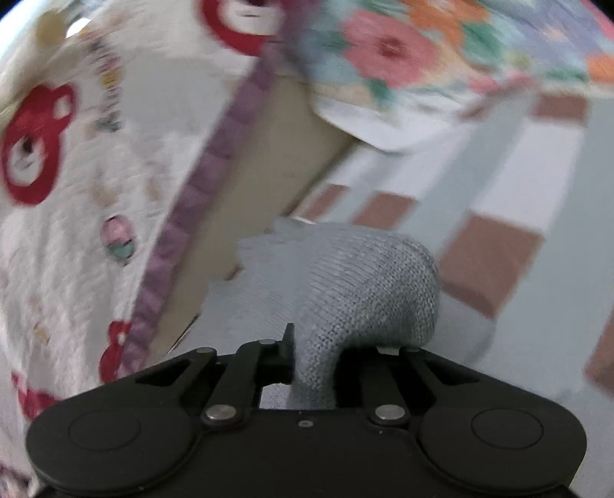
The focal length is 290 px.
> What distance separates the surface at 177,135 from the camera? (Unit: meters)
0.354 m
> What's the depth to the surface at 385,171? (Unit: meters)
0.324 m
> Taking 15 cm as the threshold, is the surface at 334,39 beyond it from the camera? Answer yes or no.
yes
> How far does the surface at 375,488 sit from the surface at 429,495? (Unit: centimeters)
1.0 cm
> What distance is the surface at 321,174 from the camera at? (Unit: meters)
0.443 m
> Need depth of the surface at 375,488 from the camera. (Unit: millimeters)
36 mm
